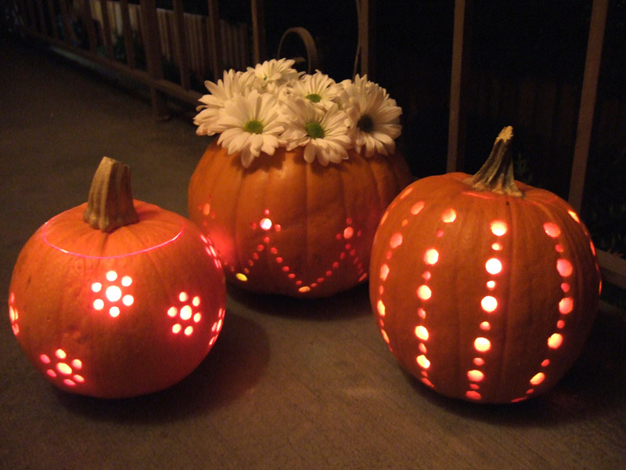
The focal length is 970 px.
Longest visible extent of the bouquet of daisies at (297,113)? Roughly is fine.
0.21 meters.
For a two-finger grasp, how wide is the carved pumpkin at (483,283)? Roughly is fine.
The carved pumpkin at (483,283): about 0.21 meters.
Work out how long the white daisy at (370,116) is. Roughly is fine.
Somewhere around 0.09 meters.
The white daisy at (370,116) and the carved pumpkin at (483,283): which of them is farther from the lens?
The white daisy is farther.
